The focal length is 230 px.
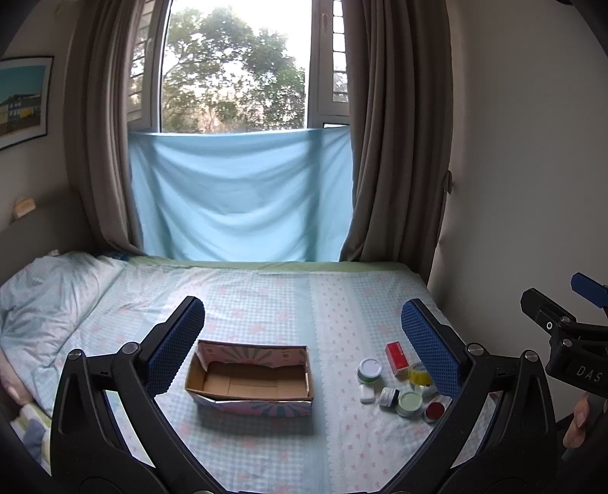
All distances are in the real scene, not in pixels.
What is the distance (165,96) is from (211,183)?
1.983ft

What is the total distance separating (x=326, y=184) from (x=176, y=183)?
82.7 cm

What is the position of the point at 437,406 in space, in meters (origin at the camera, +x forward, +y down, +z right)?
(0.423, 0.463, 0.352)

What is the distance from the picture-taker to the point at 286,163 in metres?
1.149

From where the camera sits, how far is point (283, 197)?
1215 mm

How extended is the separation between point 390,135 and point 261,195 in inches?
27.66

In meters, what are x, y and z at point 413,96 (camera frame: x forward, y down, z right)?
(0.819, -0.594, 0.469)

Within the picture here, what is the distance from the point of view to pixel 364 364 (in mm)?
581

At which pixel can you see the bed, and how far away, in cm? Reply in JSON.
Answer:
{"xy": [266, 296], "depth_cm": 91.0}

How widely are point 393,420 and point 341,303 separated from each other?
509 millimetres

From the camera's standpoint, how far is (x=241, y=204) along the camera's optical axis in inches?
47.73

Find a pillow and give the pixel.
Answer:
[46,296]

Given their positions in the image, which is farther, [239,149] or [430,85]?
[239,149]

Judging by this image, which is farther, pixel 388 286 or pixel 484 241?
pixel 388 286

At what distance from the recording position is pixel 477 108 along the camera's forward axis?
2.277ft

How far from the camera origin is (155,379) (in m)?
0.061

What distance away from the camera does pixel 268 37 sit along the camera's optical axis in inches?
35.37

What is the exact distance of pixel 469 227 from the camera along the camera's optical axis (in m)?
0.848
